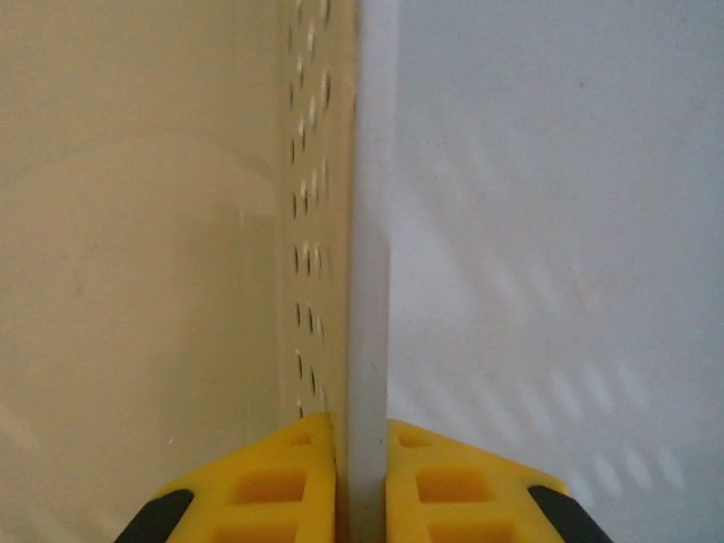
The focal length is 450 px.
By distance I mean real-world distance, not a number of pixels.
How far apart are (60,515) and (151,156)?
103 millimetres

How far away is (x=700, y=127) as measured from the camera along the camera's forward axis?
0.579 feet

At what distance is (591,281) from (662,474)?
0.306ft

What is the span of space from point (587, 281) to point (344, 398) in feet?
0.457

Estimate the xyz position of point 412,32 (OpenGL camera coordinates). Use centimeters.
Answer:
(1.8, 7.8, -14.3)

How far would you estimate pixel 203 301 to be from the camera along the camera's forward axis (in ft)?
0.412

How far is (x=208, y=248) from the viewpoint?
0.410 feet

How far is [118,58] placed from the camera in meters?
0.125

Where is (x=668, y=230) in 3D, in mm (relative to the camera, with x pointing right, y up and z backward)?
(127, 17, -179)

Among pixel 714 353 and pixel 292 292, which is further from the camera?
pixel 714 353

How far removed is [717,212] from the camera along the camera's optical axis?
182 mm

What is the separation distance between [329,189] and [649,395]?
178mm

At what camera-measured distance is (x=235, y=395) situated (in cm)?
12.9

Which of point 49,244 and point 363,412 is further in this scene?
point 49,244

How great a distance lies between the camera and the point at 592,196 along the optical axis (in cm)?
16.9

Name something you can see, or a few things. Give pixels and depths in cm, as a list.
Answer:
- basket wall (368, 226): 6.5 cm

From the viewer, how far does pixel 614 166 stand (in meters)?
0.170

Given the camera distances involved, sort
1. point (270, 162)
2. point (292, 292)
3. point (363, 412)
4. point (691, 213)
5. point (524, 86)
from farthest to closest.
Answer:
point (691, 213) → point (524, 86) → point (270, 162) → point (292, 292) → point (363, 412)
